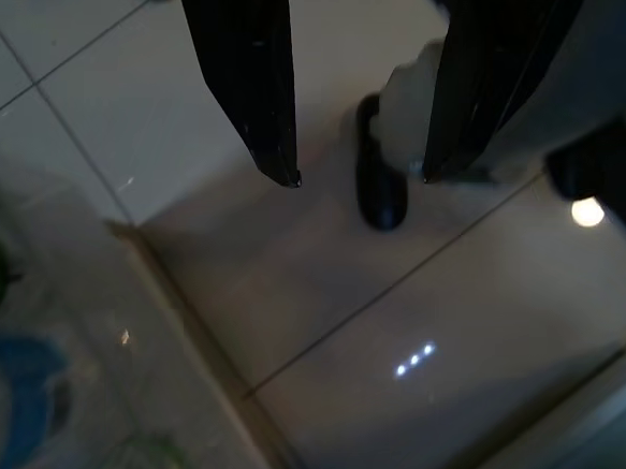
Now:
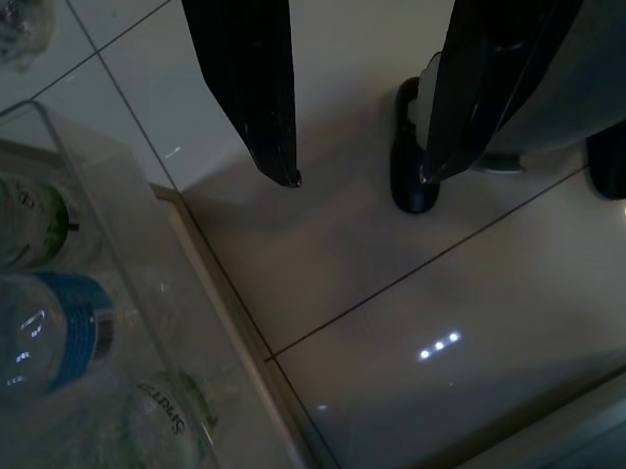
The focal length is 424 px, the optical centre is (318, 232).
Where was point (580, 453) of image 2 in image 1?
[573, 459]
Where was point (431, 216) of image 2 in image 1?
[400, 232]
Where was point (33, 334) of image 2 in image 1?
out of view
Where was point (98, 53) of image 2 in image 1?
[36, 84]
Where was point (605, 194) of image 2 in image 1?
[566, 197]
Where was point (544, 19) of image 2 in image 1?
on the gripper
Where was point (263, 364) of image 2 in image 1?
[242, 403]
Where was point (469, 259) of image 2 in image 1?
[443, 271]
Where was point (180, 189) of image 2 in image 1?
[138, 223]
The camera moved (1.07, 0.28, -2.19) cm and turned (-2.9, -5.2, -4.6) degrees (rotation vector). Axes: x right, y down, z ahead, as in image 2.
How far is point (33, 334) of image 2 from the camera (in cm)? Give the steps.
Match in image 1: out of view, so can't triangulate
Estimated depth ~ 17.1 cm
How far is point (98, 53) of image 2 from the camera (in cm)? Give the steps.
Match in image 1: (36, 84)
Lens distortion: small
With the camera's turn undone = (36, 84) rotated by (2.9, 5.2, 4.6) degrees = (96, 48)
Disparity in y = 48 - 53 = -5 px, too small to triangulate
Estimated depth ~ 67.7 cm
